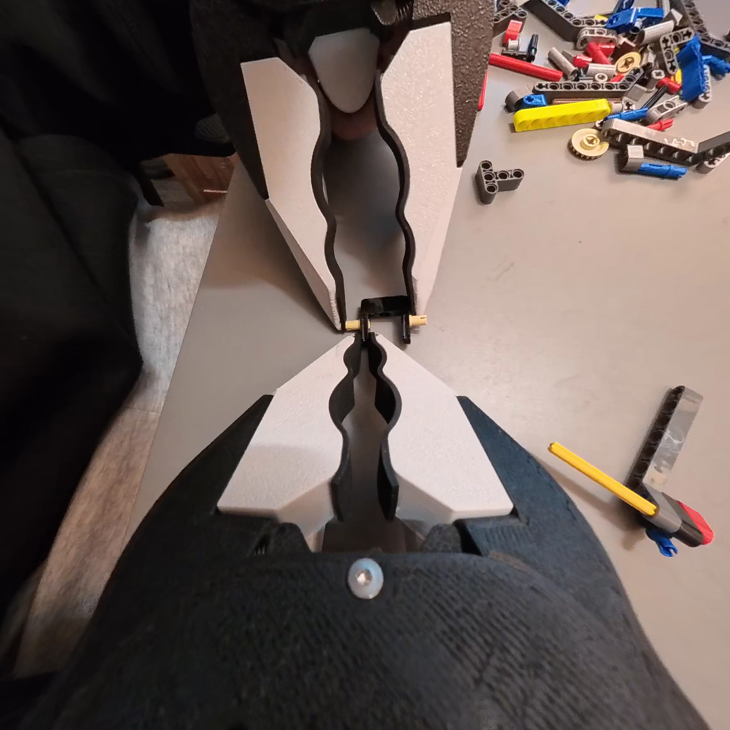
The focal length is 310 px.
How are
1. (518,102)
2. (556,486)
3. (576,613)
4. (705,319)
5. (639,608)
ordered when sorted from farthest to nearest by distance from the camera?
1. (518,102)
2. (705,319)
3. (639,608)
4. (556,486)
5. (576,613)

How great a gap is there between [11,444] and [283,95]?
202 millimetres

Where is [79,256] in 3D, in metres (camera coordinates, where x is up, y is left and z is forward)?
(0.066, 0.173, 0.186)

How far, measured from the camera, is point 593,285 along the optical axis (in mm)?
159

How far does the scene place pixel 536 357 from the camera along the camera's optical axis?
15.0cm

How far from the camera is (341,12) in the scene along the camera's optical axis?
0.328 ft

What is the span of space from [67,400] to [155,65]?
20.0 centimetres

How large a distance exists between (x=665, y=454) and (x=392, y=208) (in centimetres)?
17.5

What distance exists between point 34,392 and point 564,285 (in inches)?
10.66

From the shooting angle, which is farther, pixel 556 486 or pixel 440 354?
pixel 440 354

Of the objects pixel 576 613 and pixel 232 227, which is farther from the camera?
pixel 232 227

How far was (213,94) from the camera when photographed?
10.8 cm

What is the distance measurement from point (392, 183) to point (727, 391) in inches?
7.75

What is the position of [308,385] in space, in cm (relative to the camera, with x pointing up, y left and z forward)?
(-0.7, 1.8, 9.9)

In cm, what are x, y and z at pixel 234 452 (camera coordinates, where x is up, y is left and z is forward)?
(-2.2, 3.2, 7.6)

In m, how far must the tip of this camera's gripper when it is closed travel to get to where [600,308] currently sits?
0.120

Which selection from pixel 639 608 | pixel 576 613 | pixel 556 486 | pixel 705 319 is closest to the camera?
pixel 576 613

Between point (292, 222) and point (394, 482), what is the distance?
0.356ft

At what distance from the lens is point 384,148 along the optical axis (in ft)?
0.619

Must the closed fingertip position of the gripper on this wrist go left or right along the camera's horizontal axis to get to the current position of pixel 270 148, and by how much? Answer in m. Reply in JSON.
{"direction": "left", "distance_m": 0.036}

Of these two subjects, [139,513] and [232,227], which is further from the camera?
[232,227]

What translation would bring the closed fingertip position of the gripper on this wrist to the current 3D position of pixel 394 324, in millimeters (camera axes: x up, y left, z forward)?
(6, -15, 5)

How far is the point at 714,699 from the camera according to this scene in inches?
4.41

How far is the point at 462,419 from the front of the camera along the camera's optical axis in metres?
0.086

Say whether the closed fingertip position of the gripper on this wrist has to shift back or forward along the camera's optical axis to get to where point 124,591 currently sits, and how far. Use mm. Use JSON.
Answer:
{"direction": "back", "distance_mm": 101}

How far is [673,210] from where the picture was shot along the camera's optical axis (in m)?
0.168

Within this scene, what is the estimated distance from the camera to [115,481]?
192 mm
